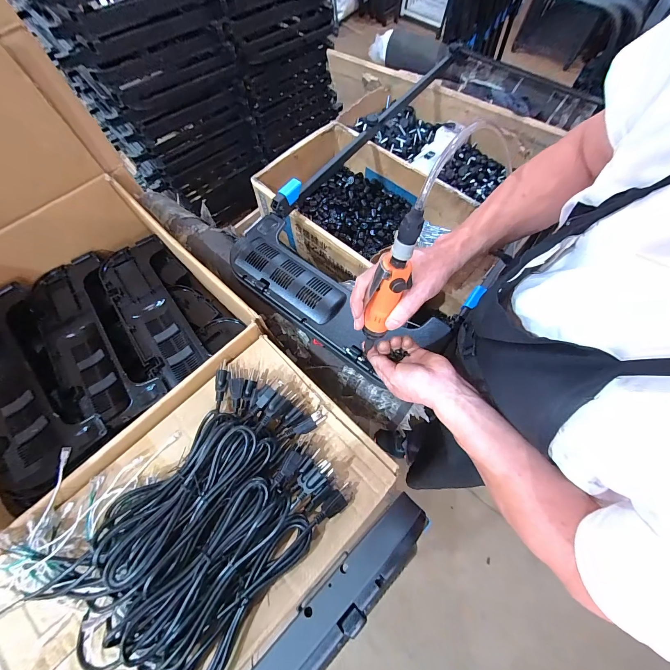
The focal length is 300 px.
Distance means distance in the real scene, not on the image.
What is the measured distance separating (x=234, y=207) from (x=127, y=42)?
2.569ft

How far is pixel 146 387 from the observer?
2.013 feet

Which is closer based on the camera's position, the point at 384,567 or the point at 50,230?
the point at 384,567

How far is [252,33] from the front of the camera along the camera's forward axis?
1217 mm

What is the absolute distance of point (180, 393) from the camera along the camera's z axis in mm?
514

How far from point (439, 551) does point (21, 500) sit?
130.7 cm

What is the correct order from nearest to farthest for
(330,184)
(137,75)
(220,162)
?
(330,184), (137,75), (220,162)

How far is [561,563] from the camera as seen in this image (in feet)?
1.073

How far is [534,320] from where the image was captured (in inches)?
12.27

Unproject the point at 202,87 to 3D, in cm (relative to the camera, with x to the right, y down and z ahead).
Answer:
(-56.7, -106.0, 129.6)

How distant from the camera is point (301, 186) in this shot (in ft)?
2.297

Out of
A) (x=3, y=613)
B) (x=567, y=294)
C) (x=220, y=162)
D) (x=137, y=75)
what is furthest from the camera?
(x=220, y=162)

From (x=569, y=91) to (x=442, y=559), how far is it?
1645 millimetres

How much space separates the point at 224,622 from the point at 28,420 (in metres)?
0.500

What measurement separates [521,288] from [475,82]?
39.96 inches

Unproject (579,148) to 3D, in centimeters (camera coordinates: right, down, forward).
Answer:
(30.6, -23.3, 37.8)

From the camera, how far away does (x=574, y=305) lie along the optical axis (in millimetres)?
286

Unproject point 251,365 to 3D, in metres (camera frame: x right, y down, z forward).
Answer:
(-0.151, 0.055, 0.543)

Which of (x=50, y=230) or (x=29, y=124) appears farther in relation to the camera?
(x=50, y=230)

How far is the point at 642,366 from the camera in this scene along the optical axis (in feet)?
0.709

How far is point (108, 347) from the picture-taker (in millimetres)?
657

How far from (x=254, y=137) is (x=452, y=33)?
90.4 cm

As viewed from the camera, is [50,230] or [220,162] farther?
[220,162]
